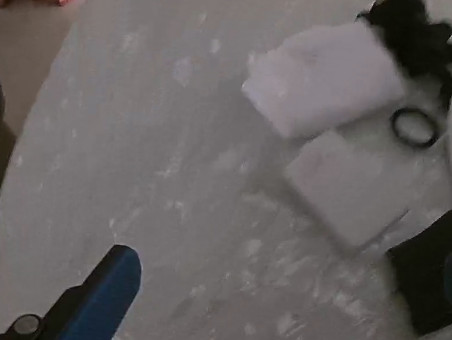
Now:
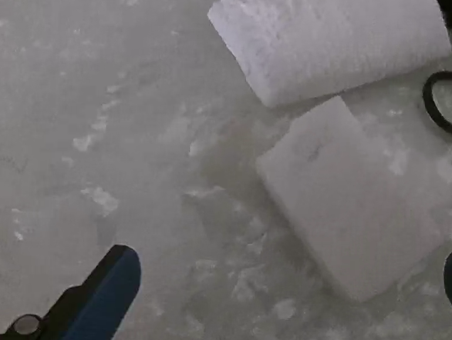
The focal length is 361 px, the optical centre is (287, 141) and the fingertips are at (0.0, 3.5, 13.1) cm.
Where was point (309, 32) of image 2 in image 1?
[311, 91]
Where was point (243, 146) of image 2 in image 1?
[274, 166]
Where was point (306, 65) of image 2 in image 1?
[310, 111]
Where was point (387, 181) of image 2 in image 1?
[372, 179]
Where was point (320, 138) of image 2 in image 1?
[321, 151]
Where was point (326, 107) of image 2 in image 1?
[325, 136]
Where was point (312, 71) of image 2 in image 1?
[314, 115]
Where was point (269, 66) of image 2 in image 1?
[286, 115]
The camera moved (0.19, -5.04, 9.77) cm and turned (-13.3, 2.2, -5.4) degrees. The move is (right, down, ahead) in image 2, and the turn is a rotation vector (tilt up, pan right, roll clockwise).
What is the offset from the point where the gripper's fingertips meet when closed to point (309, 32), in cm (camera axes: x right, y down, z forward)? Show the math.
Match in image 1: (311, 91)
Lens distortion: too large to triangulate
Estimated depth ~ 17.8 cm
Right of the camera ~ 1.1 cm
Down from the camera ~ -5.6 cm
From the fingertips = (right, down, depth) - fingertips = (1.1, -5.6, 17.8) - (0.0, 3.5, 13.1) = (1.1, -9.1, 4.7) cm
Would the fingertips close on that exact spot? no
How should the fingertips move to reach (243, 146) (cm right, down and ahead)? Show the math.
Match in image 1: (274, 166)
Lens distortion: small
Corrected for the turn = (274, 166) rotated by (13.3, -2.2, 5.4) degrees = (261, 80)
Shift in y = 80 - 146 = -66 px
Pixels from centre = 80 - 141 = -61 px
Depth = (focal length * move down - pixels from centre * move ahead) / shift = (361 * (-5.04) - (-61) * 9.77) / (-66) = (-1819.44 - (-595.97)) / (-66) = -1223.47 / (-66) = 18.5 cm
Right of the camera = (x - centre x) * depth / focal length = (243 - 287) * 18.5 / 361 = -2.3 cm
Down from the camera = (y - centre y) * depth / focal length = (146 - 141) * 18.5 / 361 = 0.3 cm
From the fingertips = (right, down, depth) - fingertips = (-2.3, 0.3, 18.5) - (0.0, 3.5, 13.1) = (-2.3, -3.2, 5.4) cm
Would the fingertips close on that exact spot? no
